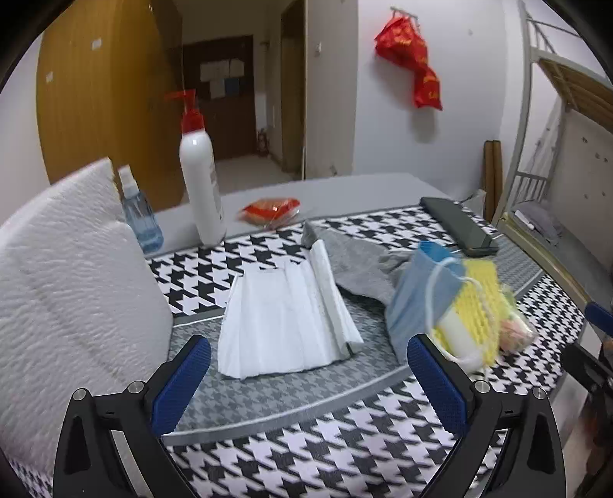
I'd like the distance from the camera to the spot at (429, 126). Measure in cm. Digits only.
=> 128.6
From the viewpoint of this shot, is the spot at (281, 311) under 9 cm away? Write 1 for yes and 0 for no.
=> 0
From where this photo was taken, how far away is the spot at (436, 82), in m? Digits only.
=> 1.000
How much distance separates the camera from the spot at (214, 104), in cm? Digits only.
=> 289.2
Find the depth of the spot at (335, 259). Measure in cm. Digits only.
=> 24.6
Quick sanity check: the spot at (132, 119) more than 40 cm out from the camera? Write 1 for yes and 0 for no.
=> 1
